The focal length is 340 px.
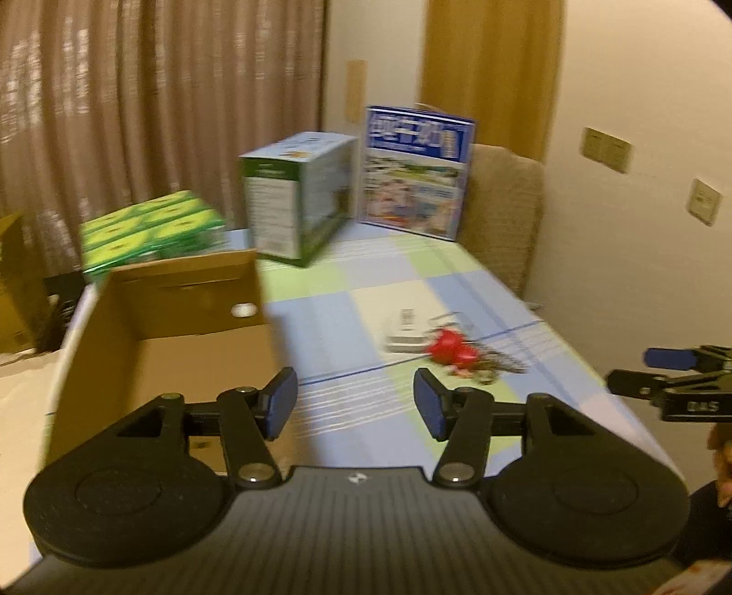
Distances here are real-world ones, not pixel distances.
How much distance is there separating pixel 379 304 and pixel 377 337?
7.9 centimetres

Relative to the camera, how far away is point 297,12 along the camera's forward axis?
1109mm

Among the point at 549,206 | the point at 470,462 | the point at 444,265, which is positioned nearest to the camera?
the point at 470,462

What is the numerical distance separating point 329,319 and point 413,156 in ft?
1.297

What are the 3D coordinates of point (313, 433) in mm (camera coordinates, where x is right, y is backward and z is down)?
(-50, -359, 160)

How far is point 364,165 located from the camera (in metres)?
0.725

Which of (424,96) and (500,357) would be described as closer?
(500,357)

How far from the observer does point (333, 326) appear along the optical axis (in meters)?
0.510

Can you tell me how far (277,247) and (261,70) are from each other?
1026mm

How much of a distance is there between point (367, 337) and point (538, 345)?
0.279 m

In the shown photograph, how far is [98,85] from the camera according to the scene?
3.025 feet

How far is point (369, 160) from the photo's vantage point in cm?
71.4

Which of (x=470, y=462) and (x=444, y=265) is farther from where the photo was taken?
(x=444, y=265)

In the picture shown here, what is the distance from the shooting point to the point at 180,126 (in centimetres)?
120.9

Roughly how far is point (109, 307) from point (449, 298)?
1.741ft

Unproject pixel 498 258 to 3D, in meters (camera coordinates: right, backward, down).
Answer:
(0.430, -0.981, -0.098)

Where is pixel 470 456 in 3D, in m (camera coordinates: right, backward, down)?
(0.024, -0.064, 0.035)

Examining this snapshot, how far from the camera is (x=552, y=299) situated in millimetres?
1029

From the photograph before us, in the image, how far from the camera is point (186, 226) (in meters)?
0.541

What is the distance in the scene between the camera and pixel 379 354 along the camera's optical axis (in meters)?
0.468

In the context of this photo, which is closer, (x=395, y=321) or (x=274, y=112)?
(x=395, y=321)

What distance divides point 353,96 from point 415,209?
554mm

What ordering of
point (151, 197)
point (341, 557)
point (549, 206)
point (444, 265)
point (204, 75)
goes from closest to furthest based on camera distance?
point (341, 557) → point (444, 265) → point (549, 206) → point (204, 75) → point (151, 197)
